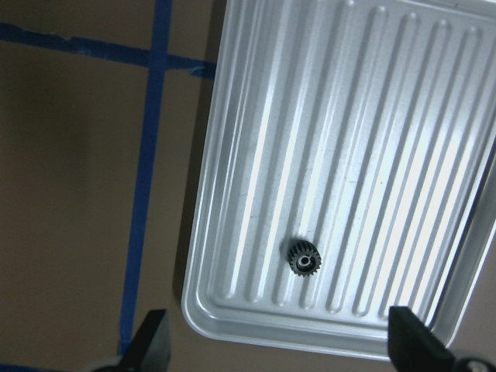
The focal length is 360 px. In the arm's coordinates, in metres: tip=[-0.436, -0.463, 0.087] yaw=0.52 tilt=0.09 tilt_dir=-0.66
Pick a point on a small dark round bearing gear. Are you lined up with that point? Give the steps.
Small dark round bearing gear: pixel (304, 257)
Where the gripper would land: (262, 243)
Gap right in the picture ≈ 0.028 m
Gap up in the picture ≈ -0.009 m
Picture right, in the arm's axes = (cos(yaw), sin(yaw)) = (cos(0.52), sin(0.52)) = (0.868, 0.497)
Picture up, in the arm's axes = (-sin(yaw), cos(yaw)) = (-0.497, 0.868)
Move = gap right * picture right + gap up * picture up = 0.028 * (0.868, 0.497) + (-0.009) * (-0.497, 0.868) = (0.029, 0.006) m
New position = tip + move = (-0.436, -0.463) + (0.029, 0.006) = (-0.407, -0.457) m
Distance to move = sqrt(0.029^2 + 0.006^2) = 0.030 m
Lined up (within 0.02 m)? 0.030 >= 0.02, so no
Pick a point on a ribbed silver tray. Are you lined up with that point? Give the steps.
Ribbed silver tray: pixel (352, 132)
Where the gripper would land: (262, 243)
Gap right in the picture ≈ 0.060 m
Gap up in the picture ≈ 0.075 m
Picture right, in the arm's axes = (cos(yaw), sin(yaw)) = (cos(0.52), sin(0.52)) = (0.868, 0.497)
Picture up, in the arm's axes = (-sin(yaw), cos(yaw)) = (-0.497, 0.868)
Move = gap right * picture right + gap up * picture up = 0.060 * (0.868, 0.497) + 0.075 * (-0.497, 0.868) = (0.015, 0.095) m
New position = tip + move = (-0.436, -0.463) + (0.015, 0.095) = (-0.421, -0.368) m
Distance to move = sqrt(0.015^2 + 0.095^2) = 0.096 m
Lined up (within 0.02 m)? 0.096 >= 0.02, so no
